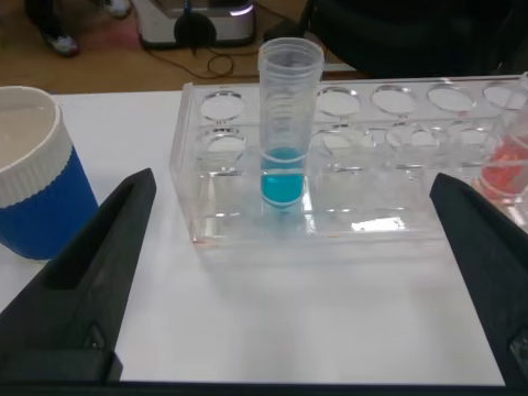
With the gripper opened to 0.016 m, will the test tube located at 292,58 fit between the fingers?
A: No B: Yes
=> A
Straight-line distance, the blue-and-white cup located at 0,171 to the test tube located at 292,58?
A: 0.725 m B: 0.245 m C: 0.422 m D: 0.143 m
=> D
In this picture, how far from the camera is the blue-and-white cup?
A: 0.158 m B: 0.088 m C: 0.286 m
=> A
